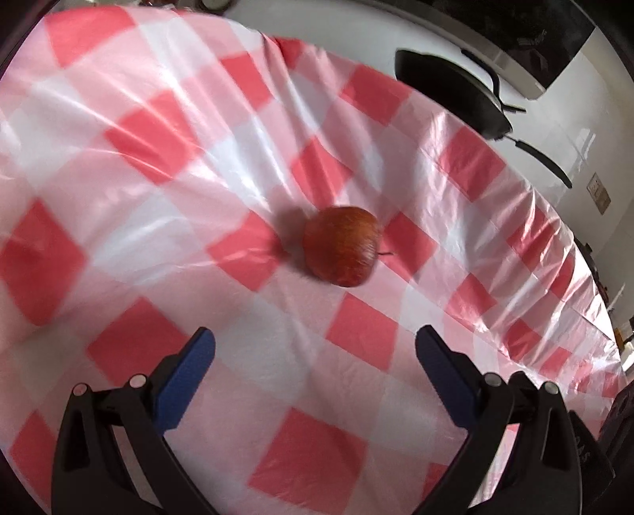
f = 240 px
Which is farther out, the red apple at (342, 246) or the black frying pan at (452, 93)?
The black frying pan

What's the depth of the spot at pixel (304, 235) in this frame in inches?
7.6 in

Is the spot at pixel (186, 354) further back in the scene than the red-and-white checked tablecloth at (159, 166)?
No

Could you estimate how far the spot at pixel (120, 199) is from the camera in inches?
4.0 in

